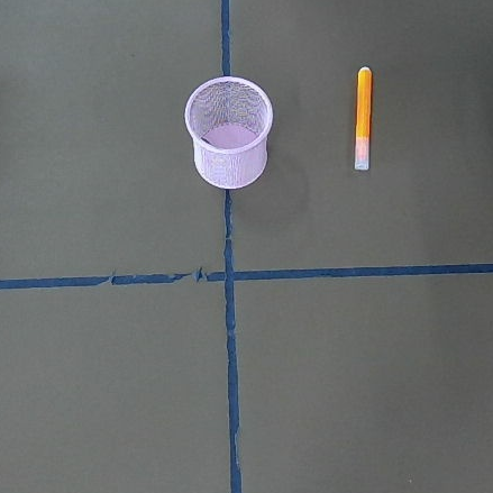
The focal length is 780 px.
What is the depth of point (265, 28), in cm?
96.7
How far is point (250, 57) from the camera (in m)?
0.950
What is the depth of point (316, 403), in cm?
78.5
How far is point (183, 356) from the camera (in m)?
0.799
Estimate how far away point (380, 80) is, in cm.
94.4
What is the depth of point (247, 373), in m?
0.789
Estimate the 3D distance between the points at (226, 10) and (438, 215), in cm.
36.6
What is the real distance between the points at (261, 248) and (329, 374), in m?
0.153
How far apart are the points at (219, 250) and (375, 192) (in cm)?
19.0
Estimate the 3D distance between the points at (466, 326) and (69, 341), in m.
0.416
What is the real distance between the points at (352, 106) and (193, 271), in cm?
27.3
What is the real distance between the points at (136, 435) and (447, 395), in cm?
31.5
